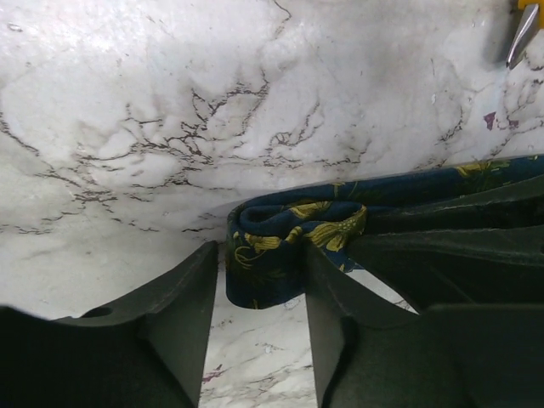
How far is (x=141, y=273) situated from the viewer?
0.148 m

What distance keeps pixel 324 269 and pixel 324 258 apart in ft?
0.039

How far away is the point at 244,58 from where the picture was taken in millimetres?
128

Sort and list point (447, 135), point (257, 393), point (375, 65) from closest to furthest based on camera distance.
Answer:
point (375, 65)
point (447, 135)
point (257, 393)

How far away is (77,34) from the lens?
11.1 cm

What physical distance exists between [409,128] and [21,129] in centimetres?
16.0

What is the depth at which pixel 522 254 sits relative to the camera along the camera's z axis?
3.83 inches

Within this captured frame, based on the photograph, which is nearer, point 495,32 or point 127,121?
point 127,121

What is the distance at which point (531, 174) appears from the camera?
179 mm

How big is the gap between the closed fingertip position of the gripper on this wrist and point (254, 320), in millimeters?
48

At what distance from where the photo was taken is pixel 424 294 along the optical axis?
0.445 ft

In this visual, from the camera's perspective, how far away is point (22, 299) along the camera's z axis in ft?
0.450

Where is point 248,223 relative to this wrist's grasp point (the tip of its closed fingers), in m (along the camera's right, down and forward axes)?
(-0.004, -0.013, -0.015)

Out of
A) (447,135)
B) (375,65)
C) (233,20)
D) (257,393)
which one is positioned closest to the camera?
(233,20)

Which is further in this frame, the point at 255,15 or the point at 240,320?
the point at 240,320

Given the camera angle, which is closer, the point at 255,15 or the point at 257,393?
the point at 255,15

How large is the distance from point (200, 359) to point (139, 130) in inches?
3.43

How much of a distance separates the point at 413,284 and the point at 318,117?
0.081 metres

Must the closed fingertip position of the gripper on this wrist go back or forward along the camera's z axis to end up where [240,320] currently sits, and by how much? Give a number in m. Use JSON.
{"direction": "forward", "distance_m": 0.023}

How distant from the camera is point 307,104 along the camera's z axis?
141mm

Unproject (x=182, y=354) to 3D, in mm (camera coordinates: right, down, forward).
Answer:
(-26, 41, 94)

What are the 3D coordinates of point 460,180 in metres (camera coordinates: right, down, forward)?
(0.094, -0.014, 0.167)

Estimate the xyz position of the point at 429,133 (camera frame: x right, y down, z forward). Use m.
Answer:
(0.076, -0.037, 0.163)

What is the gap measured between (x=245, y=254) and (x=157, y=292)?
0.155 ft

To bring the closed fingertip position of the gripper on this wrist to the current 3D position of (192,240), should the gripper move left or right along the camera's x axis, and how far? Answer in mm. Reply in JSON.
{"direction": "left", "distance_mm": 30}

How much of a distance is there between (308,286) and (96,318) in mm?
79

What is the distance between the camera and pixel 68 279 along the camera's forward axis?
0.458ft
